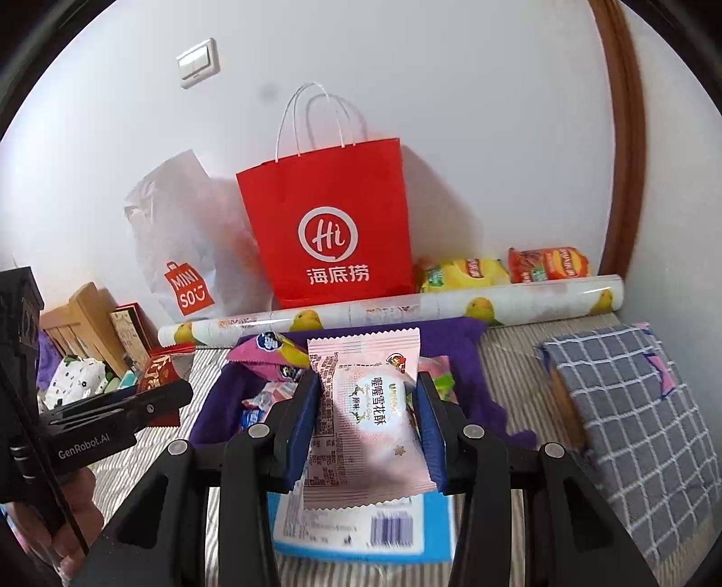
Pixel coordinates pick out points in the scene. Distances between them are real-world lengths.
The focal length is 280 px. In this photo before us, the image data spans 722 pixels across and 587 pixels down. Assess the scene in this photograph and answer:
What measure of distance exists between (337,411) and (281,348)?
0.243 m

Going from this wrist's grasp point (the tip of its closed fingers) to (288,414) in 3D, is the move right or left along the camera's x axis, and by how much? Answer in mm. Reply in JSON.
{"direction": "left", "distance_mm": 28}

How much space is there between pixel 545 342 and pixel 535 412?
0.094 meters

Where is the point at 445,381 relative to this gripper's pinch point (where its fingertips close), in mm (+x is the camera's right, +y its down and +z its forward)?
(73, 33, 117)

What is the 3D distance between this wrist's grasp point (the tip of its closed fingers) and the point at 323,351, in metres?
0.027

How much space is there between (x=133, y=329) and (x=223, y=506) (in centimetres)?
90.2

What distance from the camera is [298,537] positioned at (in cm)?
15.1

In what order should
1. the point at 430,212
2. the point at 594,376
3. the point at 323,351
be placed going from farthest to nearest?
the point at 430,212, the point at 594,376, the point at 323,351

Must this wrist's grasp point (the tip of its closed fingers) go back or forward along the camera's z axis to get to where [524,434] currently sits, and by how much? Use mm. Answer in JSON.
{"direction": "forward", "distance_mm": 77}

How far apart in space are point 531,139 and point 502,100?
87 millimetres

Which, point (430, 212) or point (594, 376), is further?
point (430, 212)

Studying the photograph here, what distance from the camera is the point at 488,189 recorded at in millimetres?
424

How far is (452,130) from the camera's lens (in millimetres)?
370

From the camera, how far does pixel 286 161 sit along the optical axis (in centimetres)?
31.6

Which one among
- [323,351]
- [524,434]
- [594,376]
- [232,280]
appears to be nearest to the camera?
[323,351]

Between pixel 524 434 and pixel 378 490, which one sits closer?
pixel 378 490

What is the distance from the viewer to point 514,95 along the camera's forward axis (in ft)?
1.026

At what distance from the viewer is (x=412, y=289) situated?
42.5 centimetres

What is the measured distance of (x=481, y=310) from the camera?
36.4 centimetres

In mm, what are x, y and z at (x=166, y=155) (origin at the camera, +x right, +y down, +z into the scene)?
(-407, -309, 390)

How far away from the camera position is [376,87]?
335mm

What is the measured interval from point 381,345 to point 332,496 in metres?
0.069

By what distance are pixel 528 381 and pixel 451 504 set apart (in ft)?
0.693

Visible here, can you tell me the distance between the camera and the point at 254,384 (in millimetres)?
356

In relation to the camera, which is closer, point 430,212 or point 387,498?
point 387,498

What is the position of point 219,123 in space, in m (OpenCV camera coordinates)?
(-0.263, -0.330, 0.365)

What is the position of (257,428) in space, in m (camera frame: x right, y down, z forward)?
(-0.035, 0.039, 0.078)
